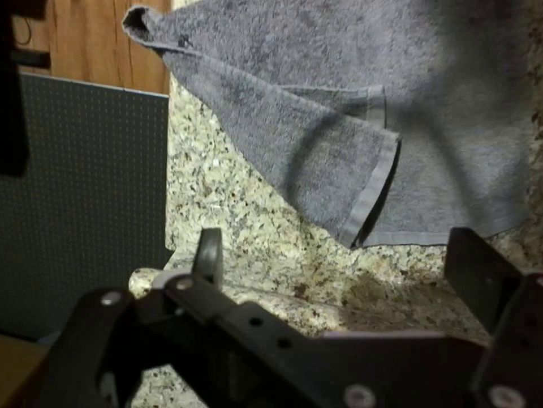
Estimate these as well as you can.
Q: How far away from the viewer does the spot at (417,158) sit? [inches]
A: 18.7
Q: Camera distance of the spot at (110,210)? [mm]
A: 1614
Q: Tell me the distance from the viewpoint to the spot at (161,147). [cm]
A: 147.3
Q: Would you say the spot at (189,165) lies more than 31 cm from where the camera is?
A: yes
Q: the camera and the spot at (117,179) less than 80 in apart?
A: yes
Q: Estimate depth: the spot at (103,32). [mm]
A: 1342
